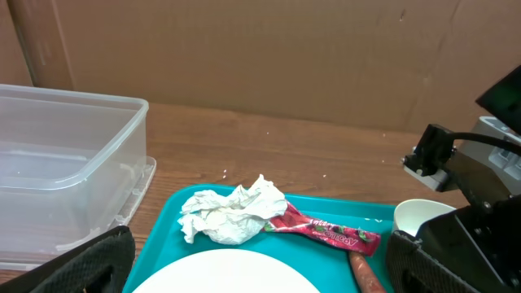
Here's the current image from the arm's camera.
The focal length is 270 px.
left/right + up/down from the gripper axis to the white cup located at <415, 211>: 0.187 m to the right / 0.137 m down.
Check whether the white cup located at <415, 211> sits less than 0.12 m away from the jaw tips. No.
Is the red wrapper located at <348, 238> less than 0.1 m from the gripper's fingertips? No.
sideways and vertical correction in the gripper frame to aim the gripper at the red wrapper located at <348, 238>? 0.094 m to the right / 0.142 m down.
